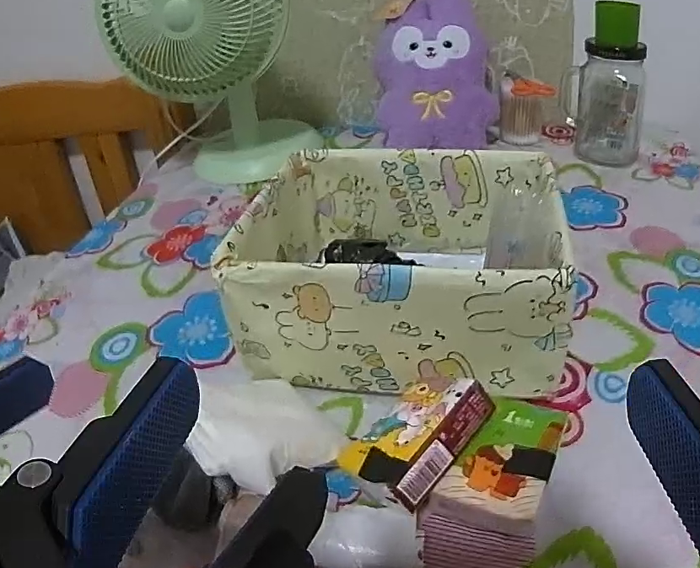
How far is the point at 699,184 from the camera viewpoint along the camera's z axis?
0.47 metres

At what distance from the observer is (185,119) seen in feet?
2.41

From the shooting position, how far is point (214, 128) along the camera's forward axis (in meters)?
0.76

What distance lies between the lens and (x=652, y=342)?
0.31m

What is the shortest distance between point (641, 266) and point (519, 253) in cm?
17.6

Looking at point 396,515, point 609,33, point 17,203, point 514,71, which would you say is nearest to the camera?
point 396,515

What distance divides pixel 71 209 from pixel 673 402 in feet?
3.38

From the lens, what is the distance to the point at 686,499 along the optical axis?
0.252ft

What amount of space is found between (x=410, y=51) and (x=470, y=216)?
275 mm

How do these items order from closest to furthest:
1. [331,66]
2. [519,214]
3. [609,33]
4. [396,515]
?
[396,515], [519,214], [609,33], [331,66]

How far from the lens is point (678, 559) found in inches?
7.60

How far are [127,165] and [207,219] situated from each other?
38.4 centimetres

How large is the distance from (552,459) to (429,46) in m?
0.48

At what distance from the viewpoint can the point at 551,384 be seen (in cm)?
27.9

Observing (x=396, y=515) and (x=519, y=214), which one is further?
(x=519, y=214)

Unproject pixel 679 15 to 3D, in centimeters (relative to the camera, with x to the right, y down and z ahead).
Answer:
(43.2, -34.7, 51.7)

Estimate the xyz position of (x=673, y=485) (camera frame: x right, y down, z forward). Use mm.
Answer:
(62, 43, 83)

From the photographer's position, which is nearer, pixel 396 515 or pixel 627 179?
pixel 396 515

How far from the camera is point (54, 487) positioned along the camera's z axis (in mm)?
73

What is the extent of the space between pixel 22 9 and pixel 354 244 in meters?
0.81

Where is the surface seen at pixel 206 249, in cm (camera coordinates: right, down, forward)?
(-13.8, -3.0, 48.6)

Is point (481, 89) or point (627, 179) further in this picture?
point (481, 89)

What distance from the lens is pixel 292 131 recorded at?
0.66 meters
